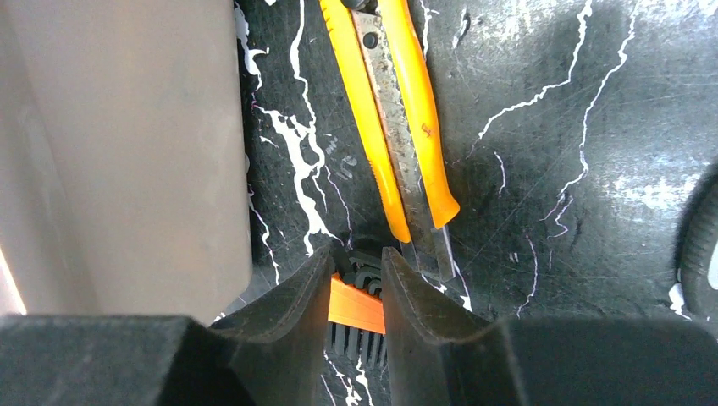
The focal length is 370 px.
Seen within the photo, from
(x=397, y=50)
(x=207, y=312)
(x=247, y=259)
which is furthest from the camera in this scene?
(x=247, y=259)

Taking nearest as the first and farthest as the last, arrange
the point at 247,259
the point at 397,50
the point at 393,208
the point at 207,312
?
the point at 397,50 < the point at 393,208 < the point at 207,312 < the point at 247,259

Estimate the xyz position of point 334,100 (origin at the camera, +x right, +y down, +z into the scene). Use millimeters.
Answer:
(-10, -45, 154)

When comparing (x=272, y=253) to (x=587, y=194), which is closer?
(x=587, y=194)

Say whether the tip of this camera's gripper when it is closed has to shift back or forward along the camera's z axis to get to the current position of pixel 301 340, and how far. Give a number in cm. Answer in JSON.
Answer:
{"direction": "back", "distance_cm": 7.4}

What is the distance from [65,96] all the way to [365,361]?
0.571ft

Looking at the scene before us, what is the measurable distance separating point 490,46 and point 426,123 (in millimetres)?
32

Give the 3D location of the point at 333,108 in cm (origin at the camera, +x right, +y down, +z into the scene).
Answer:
(-1.1, -4.2, 15.6)

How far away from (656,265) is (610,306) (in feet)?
0.071

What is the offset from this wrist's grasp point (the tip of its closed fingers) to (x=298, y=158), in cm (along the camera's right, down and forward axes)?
(-2.1, -4.0, 2.5)

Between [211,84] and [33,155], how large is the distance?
67 mm

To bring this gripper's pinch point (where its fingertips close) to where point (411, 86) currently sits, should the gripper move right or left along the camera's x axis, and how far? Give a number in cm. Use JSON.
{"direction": "right", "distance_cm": 2.5}

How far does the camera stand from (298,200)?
184 millimetres

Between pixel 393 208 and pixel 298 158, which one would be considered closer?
pixel 393 208

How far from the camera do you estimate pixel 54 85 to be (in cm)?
9.2

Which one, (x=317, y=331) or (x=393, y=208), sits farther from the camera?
(x=393, y=208)

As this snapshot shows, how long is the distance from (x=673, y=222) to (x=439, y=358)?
0.113 m

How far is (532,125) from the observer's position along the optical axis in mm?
123

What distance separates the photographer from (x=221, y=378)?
1.68 inches

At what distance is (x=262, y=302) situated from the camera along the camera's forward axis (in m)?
0.089

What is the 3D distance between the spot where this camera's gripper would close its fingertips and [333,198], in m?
0.032

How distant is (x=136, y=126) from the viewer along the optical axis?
4.57 inches

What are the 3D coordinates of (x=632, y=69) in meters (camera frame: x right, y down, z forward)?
(0.080, -0.040, 0.106)

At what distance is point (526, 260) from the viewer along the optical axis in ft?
0.461

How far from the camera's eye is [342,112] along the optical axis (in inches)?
6.10

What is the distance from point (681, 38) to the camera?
9.9 cm

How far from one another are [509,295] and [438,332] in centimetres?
9.7
